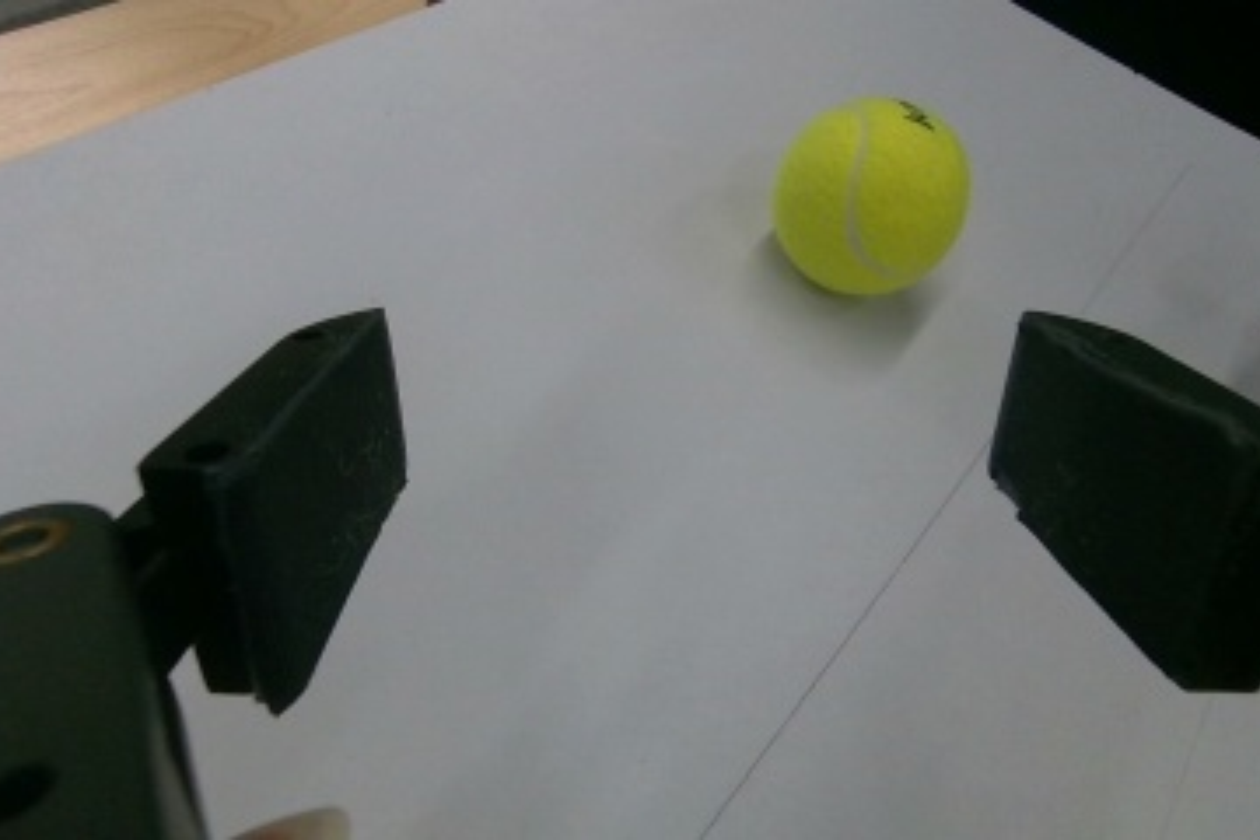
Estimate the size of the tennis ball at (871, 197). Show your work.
Real span ≈ 6.2 cm
Edge pixels: (871, 99), (871, 292)
Span in the image = 292 − 99 = 193 px
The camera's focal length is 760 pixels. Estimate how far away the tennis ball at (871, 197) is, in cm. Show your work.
Distance from the camera = focal length × real span ÷ span in the image = 760 × 6.2 ÷ 193 = 24.4 cm
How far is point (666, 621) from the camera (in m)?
0.21
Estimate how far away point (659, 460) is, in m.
0.23
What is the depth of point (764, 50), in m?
0.37
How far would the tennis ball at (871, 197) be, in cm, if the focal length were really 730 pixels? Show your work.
Distance from the camera = focal length × real span ÷ span in the image = 730 × 6.2 ÷ 193 = 23.5 cm
